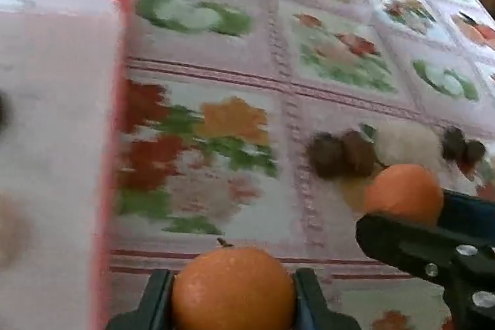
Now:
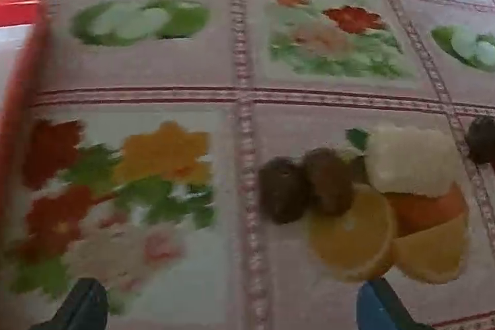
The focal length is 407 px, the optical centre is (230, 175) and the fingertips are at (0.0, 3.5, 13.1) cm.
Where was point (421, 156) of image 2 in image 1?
[418, 146]
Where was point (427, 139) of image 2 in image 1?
[421, 134]
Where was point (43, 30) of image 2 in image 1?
[127, 5]
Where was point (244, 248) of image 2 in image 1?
[300, 194]
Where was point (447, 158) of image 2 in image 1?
[433, 151]
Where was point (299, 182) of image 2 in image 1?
[340, 151]
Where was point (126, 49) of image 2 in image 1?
[188, 35]
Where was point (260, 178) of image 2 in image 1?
[306, 147]
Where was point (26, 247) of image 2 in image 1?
[128, 178]
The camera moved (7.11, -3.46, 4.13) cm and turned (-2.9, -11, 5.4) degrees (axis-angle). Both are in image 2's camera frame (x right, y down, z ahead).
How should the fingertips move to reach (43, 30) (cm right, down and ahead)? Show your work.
Match in image 1: (127, 5)
Lens distortion: too large to triangulate
Depth by eye ≈ 19.3 cm
Right of the camera ≈ -10.1 cm
Down from the camera ≈ -7.8 cm
From the fingertips = (right, down, depth) - fingertips = (-10.1, -7.8, 19.3) - (0.0, 3.5, 13.1) = (-10.1, -11.3, 6.2) cm
Between the fingers? no
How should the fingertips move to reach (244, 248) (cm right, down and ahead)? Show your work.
Match in image 1: (300, 194)
Lens distortion: small
Without the rotation = (300, 194) rotated by (2.9, 11, -5.4) degrees = (385, 163)
Disparity in x = 385 - 244 = 141 px
Pixels from centre = 385 - 230 = 155 px
Depth = (focal length × move right - pixels from centre × move ahead) / disparity = (407 × 7.11 - 155 × 4.13) / 141 = (2893.77 - 640.15) / 141 = 2253.62 / 141 = 16.0 cm
Right of the camera = (x - centre x) × depth / focal length = (244 - 230) × 16.0 / 407 = 0.6 cm
Down from the camera = (y - centre y) × depth / focal length = (248 - 175) × 16.0 / 407 = 2.9 cm
From the fingertips = (right, down, depth) - fingertips = (0.6, 2.9, 16.0) - (0.0, 3.5, 13.1) = (0.6, -0.6, 2.9) cm
Between the fingers? no
